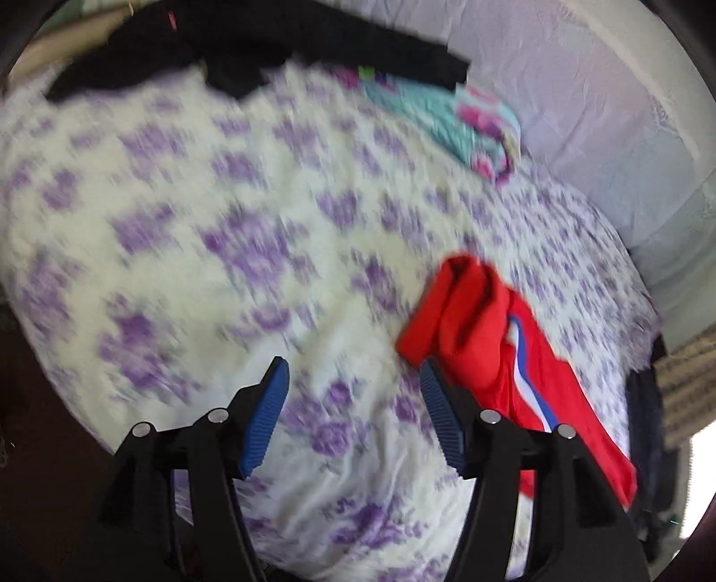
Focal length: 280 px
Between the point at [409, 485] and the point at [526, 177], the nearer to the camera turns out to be the point at [409, 485].
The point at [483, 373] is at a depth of 5.7 inches.
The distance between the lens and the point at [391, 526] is 4.6 inches.
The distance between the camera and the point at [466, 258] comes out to 7.8 inches.
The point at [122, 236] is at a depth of 4.9 inches.
